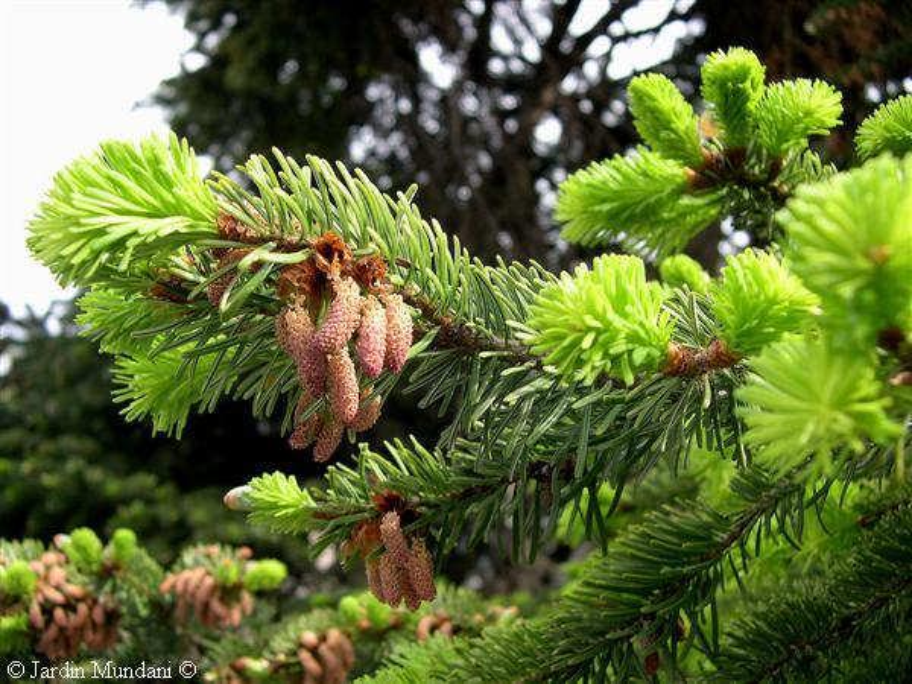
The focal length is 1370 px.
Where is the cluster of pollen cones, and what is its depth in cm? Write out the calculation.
Position in the image: (339, 339)
Edge pixels: (327, 458), (342, 242)
Span in pixels = √((342 − 327)² + (458 − 242)²) = 217 px
Physical span ≈ 4.8 cm
Depth = focal length × physical span / span in pixels = 1370 × 4.8 / 217 = 30.3 cm
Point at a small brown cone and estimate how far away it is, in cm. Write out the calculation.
Position in the image: (371, 338)
Edge pixels: (370, 377), (373, 295)
Span in pixels = √((373 − 370)² + (377 − 295)²) = 82 px
Physical span ≈ 1.8 cm
Depth = focal length × physical span / span in pixels = 1370 × 1.8 / 82 = 30.1 cm
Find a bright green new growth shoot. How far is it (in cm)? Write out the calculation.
Position in the image: (812, 405)
Edge pixels: (741, 400), (886, 406)
Span in pixels = √((886 − 741)² + (406 − 400)²) = 145 px
Physical span ≈ 2.7 cm
Depth = focal length × physical span / span in pixels = 1370 × 2.7 / 145 = 25.5 cm
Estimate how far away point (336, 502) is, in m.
0.393
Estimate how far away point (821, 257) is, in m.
0.245
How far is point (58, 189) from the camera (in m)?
0.302
